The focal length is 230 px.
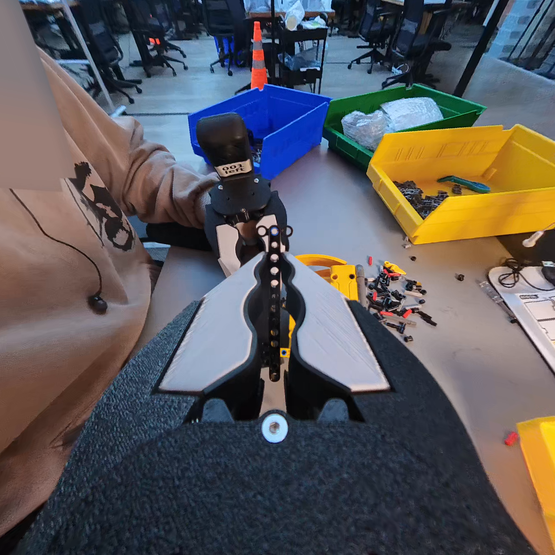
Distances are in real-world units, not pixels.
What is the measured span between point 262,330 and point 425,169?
53.1 centimetres

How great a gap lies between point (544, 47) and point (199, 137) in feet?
20.440

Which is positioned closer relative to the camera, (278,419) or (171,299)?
(278,419)

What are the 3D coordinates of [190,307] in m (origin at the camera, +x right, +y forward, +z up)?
(-0.034, 0.091, -0.012)

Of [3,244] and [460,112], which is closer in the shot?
[3,244]

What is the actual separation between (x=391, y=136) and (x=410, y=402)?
0.519m

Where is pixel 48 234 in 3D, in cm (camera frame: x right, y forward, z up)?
(-23.1, 23.5, 4.3)

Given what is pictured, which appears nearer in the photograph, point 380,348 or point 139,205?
point 380,348

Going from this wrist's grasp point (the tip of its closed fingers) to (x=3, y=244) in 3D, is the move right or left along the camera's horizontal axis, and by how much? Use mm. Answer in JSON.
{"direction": "left", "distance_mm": 233}

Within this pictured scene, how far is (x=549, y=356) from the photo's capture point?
0.913 feet

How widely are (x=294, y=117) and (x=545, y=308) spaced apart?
66.6 cm

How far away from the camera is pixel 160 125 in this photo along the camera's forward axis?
252.8 centimetres

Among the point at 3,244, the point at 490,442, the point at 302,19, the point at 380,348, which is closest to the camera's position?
the point at 380,348

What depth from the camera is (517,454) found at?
0.227m

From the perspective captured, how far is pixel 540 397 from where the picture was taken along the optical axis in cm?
25.7

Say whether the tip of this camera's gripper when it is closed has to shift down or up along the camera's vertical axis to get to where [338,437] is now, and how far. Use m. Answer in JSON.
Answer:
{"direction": "down", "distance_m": 0.049}

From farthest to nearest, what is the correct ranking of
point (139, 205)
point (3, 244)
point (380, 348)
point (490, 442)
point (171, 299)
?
point (139, 205) > point (171, 299) > point (490, 442) > point (3, 244) > point (380, 348)

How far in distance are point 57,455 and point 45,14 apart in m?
3.996

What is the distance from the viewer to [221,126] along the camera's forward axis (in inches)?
7.93

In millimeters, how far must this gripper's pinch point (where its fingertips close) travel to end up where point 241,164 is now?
156

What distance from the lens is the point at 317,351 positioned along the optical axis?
74 millimetres

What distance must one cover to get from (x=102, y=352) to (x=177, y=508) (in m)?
0.273

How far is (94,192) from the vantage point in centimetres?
32.3

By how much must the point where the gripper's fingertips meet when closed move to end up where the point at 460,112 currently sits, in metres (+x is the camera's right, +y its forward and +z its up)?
(0.443, 0.413, 0.385)

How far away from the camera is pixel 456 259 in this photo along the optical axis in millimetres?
382

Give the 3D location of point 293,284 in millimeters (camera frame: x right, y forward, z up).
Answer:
(7, 105, -3)

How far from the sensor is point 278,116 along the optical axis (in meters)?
0.674
